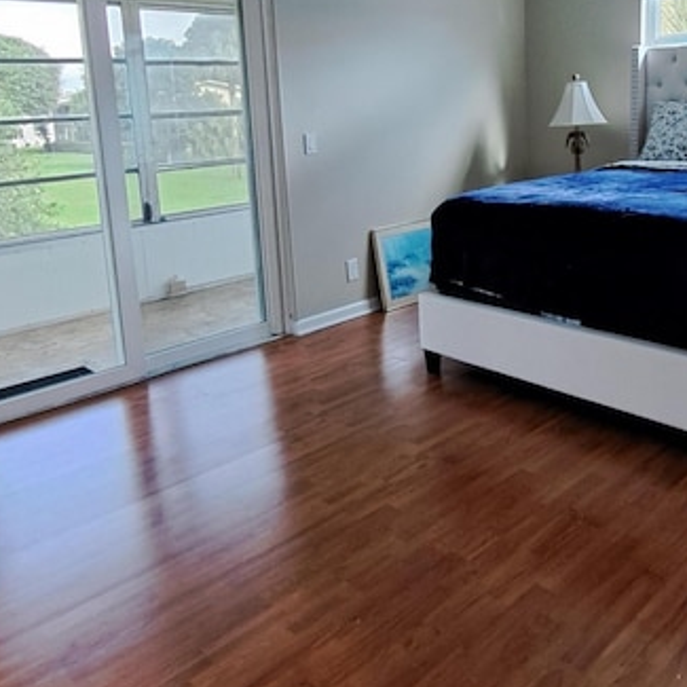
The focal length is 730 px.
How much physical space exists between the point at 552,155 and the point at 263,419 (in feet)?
10.5

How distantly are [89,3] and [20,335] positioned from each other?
6.00 ft

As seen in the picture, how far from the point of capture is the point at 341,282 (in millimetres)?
4397

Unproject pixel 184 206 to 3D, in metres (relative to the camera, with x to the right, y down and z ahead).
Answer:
(-0.89, -0.80, 4.23)

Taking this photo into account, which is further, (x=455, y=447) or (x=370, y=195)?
(x=370, y=195)

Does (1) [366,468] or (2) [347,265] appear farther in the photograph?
(2) [347,265]

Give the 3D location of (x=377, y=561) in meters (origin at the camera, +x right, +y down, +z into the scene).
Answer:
(0.11, 0.61, 2.21)

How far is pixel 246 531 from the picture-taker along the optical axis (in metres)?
2.42

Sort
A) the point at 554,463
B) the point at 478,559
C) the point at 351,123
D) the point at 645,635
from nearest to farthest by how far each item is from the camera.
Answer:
the point at 645,635, the point at 478,559, the point at 554,463, the point at 351,123

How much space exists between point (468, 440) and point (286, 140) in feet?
6.49

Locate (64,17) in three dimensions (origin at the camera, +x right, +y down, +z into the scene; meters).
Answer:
(-1.21, -1.43, 3.15)

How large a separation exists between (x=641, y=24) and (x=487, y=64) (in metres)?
1.05

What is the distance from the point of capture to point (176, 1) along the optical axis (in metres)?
3.59

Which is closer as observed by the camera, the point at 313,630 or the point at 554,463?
the point at 313,630

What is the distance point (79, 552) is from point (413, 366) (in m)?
1.76

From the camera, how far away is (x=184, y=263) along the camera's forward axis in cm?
452

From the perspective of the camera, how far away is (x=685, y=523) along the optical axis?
7.34 ft

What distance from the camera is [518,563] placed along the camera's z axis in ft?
7.02

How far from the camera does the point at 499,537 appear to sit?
225cm

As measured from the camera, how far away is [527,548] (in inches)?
86.5

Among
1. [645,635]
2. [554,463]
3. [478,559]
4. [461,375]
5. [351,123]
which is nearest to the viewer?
[645,635]

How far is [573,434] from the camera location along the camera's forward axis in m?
2.84

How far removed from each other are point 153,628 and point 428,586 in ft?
2.34
